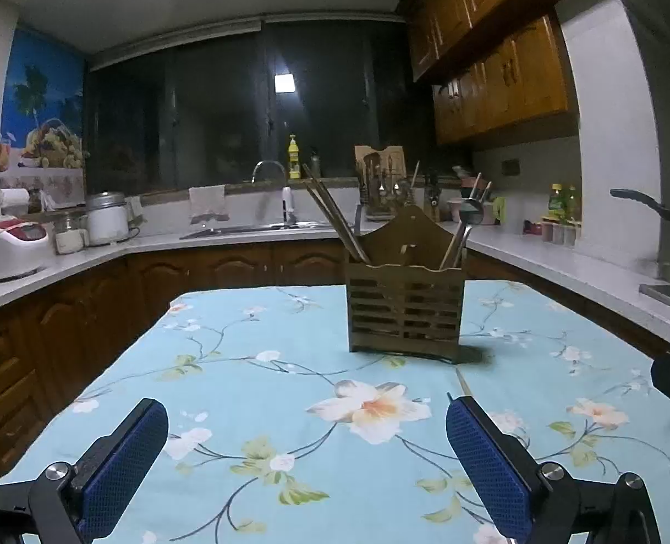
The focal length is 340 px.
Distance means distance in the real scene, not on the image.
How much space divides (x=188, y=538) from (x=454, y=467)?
202mm

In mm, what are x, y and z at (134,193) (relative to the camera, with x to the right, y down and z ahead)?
(-1357, -570, 2004)

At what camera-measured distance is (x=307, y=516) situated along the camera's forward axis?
18.2 centimetres

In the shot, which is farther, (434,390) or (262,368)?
(262,368)

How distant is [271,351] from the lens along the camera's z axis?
43.8 cm

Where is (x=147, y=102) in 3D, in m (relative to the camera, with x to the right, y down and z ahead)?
(-1.272, -1.232, 1.907)

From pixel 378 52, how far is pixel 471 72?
0.838 m

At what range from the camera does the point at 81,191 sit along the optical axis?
6.040ft

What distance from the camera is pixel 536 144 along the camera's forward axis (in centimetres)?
139.5

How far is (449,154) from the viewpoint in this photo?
2060mm

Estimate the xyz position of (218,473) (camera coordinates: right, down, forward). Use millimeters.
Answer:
(-87, 154, 216)

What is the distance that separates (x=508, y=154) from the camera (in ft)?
5.494

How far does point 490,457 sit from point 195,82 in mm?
2491

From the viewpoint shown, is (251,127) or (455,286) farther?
(251,127)

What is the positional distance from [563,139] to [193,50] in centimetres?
229.3

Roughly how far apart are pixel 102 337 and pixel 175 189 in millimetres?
1194

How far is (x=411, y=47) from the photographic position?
6.012 feet

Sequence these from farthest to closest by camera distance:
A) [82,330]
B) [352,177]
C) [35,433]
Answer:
[352,177] → [82,330] → [35,433]

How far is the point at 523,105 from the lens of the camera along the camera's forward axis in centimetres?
104.8

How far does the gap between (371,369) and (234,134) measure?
2025 mm

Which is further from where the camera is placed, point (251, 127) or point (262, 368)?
point (251, 127)

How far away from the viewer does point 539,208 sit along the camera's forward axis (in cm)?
143.1

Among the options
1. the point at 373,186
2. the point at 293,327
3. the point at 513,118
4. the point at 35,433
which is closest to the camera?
the point at 293,327
